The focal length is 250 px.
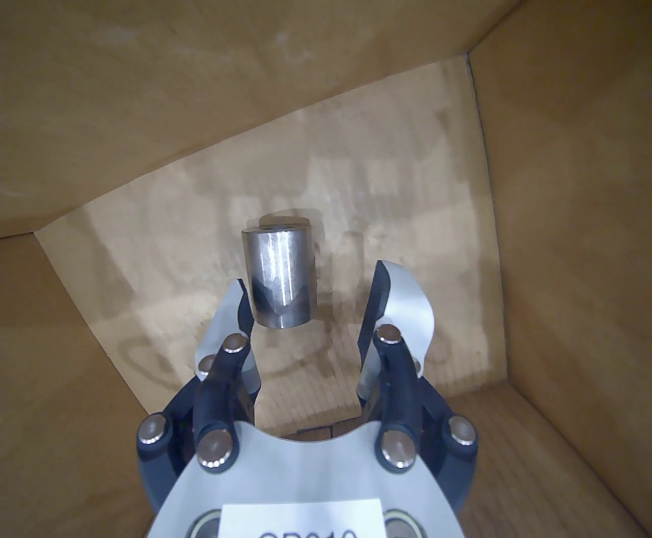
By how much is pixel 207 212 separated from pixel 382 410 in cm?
14.1

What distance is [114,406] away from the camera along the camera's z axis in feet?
0.563

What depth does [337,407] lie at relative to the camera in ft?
0.615

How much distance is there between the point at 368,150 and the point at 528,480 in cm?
21.0

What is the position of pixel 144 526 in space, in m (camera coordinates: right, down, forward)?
(-0.119, 0.171, 0.153)

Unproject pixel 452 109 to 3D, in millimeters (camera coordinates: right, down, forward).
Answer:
(75, -92, 133)

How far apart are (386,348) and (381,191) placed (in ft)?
0.330

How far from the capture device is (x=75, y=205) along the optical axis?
145 millimetres

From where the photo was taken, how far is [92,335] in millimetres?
173

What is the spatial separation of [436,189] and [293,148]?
0.088m

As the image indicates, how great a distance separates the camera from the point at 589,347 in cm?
11.3

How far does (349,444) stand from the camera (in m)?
0.064

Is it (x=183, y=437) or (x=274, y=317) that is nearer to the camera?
(x=183, y=437)

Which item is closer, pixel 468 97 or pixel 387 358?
pixel 387 358

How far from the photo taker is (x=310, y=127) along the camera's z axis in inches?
5.36

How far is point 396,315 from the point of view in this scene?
3.42 inches

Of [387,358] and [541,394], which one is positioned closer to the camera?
[387,358]
